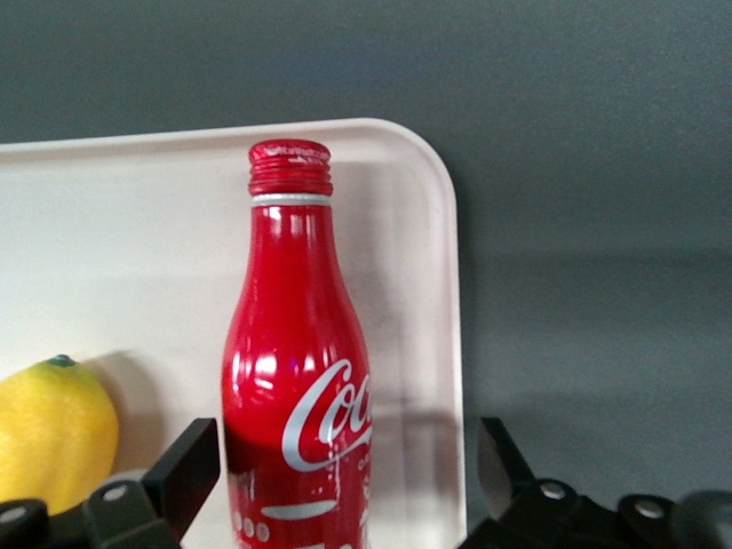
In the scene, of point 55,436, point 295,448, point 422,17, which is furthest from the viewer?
point 422,17

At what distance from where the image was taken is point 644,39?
176 millimetres

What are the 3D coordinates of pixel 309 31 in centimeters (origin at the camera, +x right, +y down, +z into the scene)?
(-2.6, -10.2, 18.4)

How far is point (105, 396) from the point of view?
17.4 cm

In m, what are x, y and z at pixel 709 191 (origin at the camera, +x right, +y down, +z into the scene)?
(0.138, -0.034, 0.177)

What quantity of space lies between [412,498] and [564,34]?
0.203 m

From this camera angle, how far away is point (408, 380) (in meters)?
0.186

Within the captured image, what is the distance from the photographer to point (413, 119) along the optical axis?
18.3 cm

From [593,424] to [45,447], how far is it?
21.1cm

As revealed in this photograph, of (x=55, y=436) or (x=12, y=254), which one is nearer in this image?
(x=55, y=436)

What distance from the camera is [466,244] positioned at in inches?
7.27

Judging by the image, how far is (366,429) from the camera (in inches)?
5.76

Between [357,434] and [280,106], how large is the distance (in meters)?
0.135

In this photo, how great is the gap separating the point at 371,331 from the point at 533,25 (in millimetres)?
142

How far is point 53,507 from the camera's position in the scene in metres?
0.156

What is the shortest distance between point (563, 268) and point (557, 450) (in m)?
0.078

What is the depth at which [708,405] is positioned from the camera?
0.596ft

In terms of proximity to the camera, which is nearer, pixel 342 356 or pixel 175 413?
pixel 342 356

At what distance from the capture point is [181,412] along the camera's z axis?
192 mm

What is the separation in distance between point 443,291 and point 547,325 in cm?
4.6

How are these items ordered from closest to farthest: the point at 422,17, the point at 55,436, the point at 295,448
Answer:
the point at 295,448 < the point at 55,436 < the point at 422,17

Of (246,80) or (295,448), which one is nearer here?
(295,448)

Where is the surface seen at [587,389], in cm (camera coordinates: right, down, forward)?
(9.1, 4.8, 18.5)
